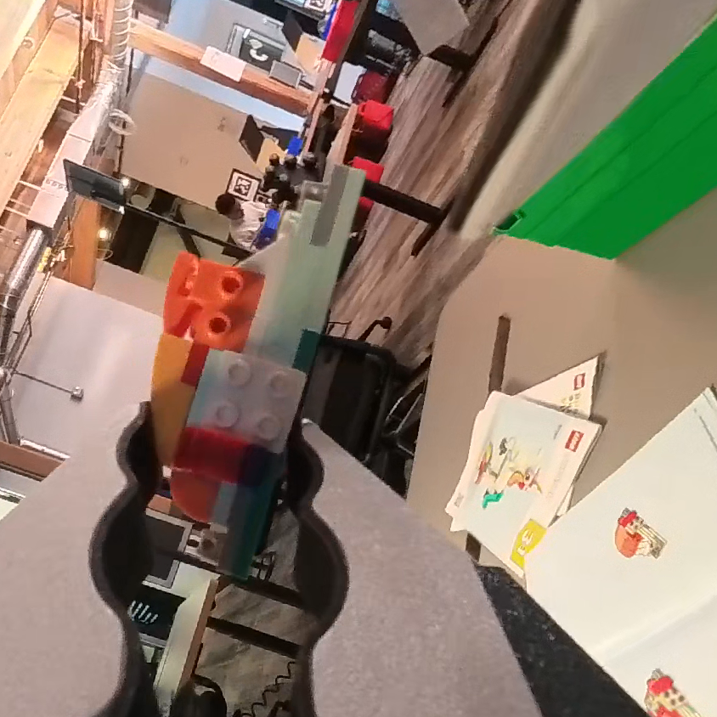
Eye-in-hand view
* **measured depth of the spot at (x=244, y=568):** 122 mm
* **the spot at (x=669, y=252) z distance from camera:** 572 mm
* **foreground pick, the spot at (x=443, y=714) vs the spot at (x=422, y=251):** the spot at (x=443, y=714)
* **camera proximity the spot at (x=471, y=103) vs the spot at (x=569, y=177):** the spot at (x=569, y=177)
